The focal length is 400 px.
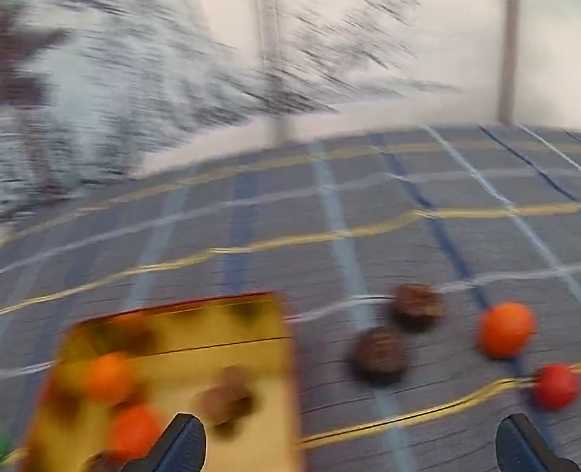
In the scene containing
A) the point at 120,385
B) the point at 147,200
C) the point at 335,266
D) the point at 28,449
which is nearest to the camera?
the point at 28,449

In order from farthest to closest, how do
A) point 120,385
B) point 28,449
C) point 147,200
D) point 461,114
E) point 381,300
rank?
1. point 461,114
2. point 147,200
3. point 381,300
4. point 120,385
5. point 28,449

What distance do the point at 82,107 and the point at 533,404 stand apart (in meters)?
0.812

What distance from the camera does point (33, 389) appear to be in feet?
0.937

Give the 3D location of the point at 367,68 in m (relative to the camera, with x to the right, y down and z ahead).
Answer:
(0.139, -0.338, 0.729)

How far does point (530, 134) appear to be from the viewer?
2.102 feet

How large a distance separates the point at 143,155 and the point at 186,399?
0.601 meters

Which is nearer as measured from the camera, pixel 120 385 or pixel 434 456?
pixel 434 456

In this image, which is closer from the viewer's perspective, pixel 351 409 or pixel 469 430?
pixel 469 430

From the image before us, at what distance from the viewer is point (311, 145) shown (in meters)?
0.645

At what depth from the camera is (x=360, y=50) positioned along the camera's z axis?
0.709 meters

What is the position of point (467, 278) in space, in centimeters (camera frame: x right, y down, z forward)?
(15.5, 3.4, 32.2)

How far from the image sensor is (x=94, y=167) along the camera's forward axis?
0.728m

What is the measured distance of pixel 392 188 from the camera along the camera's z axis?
481 millimetres

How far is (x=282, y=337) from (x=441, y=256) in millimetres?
171

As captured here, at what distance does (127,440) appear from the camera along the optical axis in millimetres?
204

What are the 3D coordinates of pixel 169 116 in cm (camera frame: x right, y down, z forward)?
(-23.7, -23.6, 72.0)

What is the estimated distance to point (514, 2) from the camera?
0.639m

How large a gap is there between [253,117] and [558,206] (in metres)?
0.566

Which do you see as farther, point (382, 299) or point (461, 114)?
point (461, 114)

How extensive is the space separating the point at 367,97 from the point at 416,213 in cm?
42.3

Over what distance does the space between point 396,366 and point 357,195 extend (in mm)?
272

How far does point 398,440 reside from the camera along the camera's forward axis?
20.9 centimetres
